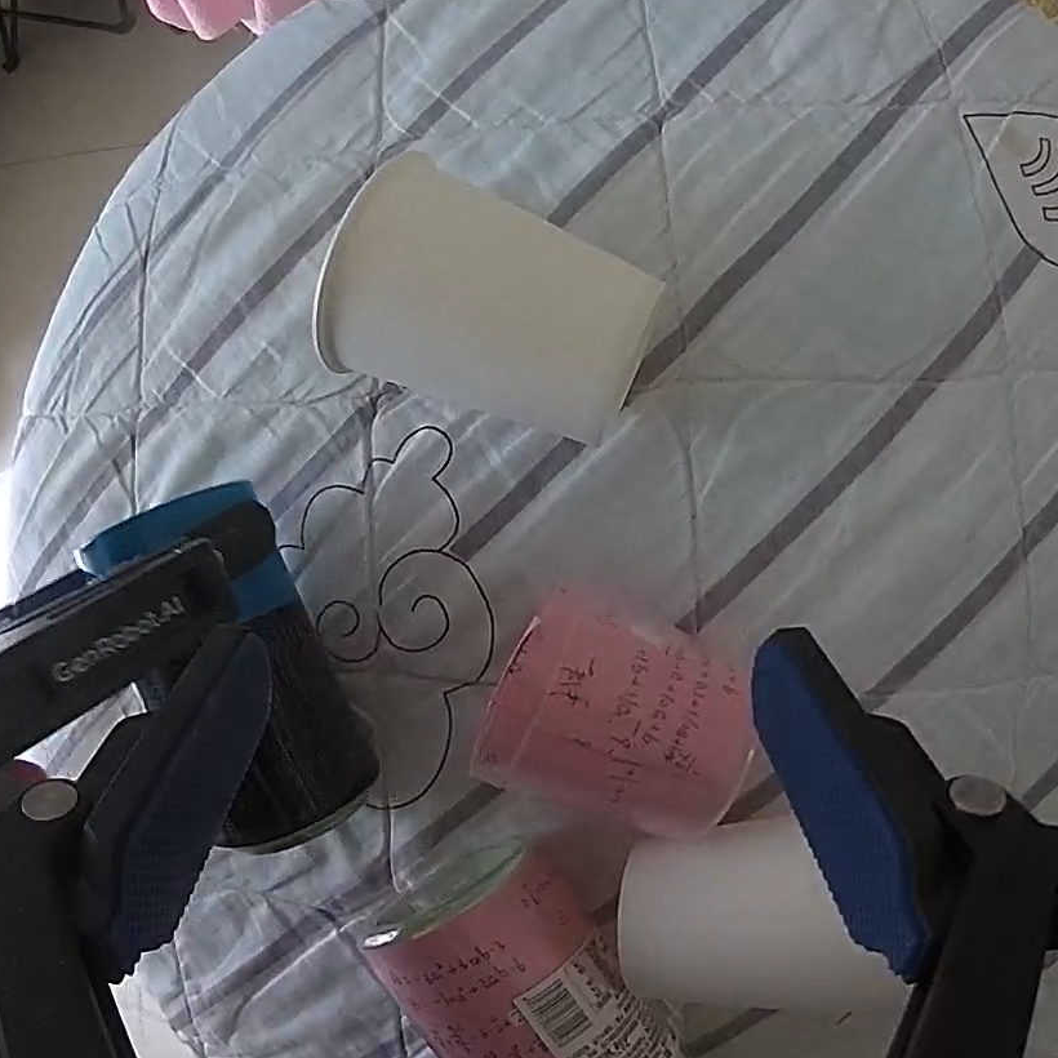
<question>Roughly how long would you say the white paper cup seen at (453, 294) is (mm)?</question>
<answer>89 millimeters</answer>
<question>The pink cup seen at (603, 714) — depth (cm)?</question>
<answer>18.7 centimeters</answer>
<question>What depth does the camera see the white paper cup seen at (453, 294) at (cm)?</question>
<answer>21.0 centimeters</answer>
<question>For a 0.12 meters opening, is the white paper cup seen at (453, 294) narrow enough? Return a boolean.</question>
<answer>True</answer>
